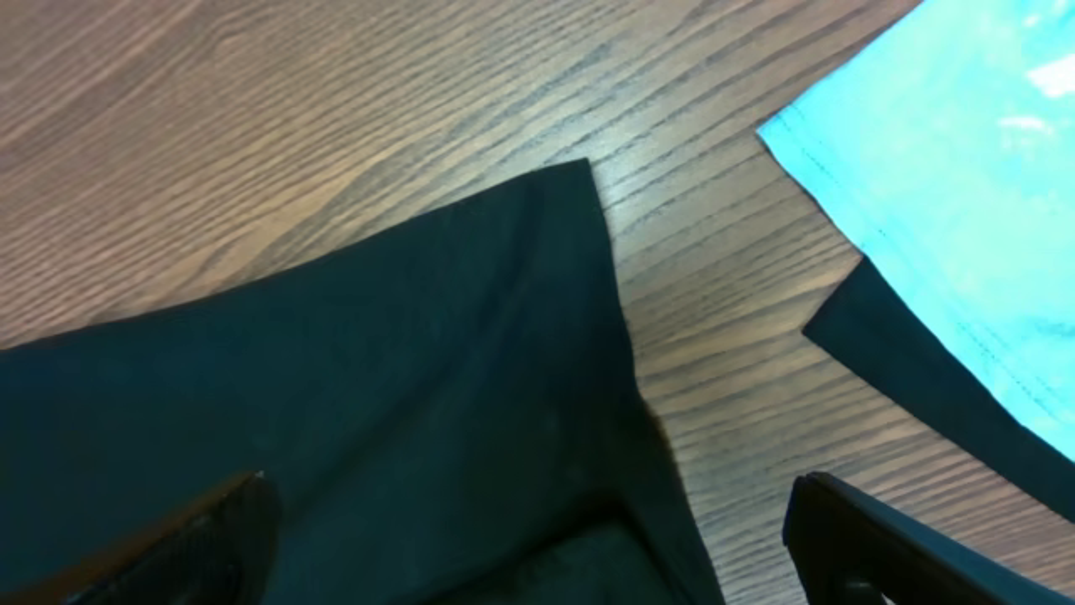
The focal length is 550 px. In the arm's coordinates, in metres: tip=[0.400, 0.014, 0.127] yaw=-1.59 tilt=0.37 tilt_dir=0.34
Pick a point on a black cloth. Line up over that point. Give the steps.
Black cloth: pixel (405, 375)
Spot straight below the gripper: (577, 356)
Gap right in the image: about -0.076 m
Gap up in the image: about -0.011 m
Image right, in the arm's axes = (cos(yaw), sin(yaw)) = (cos(-1.59), sin(-1.59)) = (-0.019, -1.000)
Image up, in the arm's axes = (-sin(yaw), cos(yaw)) = (1.000, -0.019)
Move = gap right * image right + gap up * image up = -0.076 * (-0.019, -1.000) + (-0.011) * (1.000, -0.019) = (-0.010, 0.076) m
New position = tip + move = (0.400, 0.014) + (-0.010, 0.076) = (0.390, 0.090) m
Length of the move = sqrt((-0.010)^2 + 0.076^2) = 0.077 m
Lined up to begin with (within 0.02 m)? 0.077 >= 0.02, so no
